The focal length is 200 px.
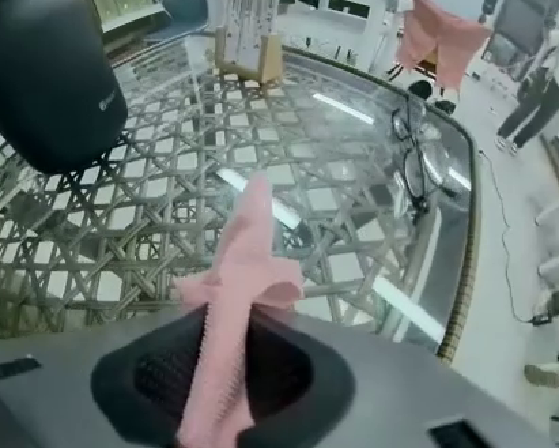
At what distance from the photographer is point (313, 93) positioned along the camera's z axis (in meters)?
0.258

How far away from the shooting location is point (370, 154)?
213mm

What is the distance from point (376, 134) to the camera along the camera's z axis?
0.757 feet

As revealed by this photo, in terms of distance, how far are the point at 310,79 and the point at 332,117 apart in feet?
0.316

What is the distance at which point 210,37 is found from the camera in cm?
33.5

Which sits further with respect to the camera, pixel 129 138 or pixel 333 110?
pixel 333 110

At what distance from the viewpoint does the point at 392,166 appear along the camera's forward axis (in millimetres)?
208

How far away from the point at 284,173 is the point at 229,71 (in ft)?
0.692

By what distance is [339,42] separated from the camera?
67.6cm

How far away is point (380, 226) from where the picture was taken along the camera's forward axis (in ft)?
0.572

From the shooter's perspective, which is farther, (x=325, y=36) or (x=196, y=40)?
(x=325, y=36)

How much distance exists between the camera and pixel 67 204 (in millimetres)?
138

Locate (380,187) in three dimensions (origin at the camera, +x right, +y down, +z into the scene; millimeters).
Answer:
(98, -33, 194)

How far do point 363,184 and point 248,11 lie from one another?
258mm

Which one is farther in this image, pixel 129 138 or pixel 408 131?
pixel 408 131

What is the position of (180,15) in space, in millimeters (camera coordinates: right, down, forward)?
(-674, -1631, 997)

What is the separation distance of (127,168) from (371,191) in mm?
246

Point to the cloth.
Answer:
[231,289]
